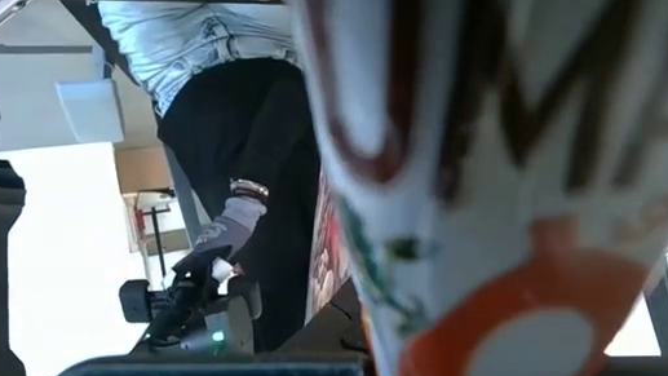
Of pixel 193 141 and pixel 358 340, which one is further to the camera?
pixel 193 141

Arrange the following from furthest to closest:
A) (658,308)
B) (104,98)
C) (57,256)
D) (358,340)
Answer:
(57,256) > (104,98) > (658,308) > (358,340)

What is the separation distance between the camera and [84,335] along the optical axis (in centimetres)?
201.6

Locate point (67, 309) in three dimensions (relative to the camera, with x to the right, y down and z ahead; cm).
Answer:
(-123.5, 56.5, 199.0)

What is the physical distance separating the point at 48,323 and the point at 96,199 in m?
0.596

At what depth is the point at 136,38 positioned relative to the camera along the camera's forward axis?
26.06 inches

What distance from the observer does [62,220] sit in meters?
2.017

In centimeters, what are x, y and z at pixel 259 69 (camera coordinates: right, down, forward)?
(-11.8, -18.8, 67.2)

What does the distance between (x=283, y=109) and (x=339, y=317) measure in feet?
1.991

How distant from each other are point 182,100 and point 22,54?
1176 mm

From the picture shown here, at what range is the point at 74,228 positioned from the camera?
2.040 m

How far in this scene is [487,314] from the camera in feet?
0.170

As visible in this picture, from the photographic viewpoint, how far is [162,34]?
65.4 cm

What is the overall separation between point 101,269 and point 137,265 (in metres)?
0.161

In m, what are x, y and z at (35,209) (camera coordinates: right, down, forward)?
(-1.355, 0.101, 1.962)

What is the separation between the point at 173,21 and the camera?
0.649m

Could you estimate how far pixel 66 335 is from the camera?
1.976 metres

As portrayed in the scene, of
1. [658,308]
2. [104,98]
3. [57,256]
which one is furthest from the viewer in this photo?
[57,256]

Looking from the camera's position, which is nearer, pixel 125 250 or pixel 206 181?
pixel 206 181

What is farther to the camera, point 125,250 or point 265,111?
point 125,250

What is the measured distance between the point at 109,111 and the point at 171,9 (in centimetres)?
27.2

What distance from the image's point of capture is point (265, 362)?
3.5cm

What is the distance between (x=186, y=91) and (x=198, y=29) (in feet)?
0.315
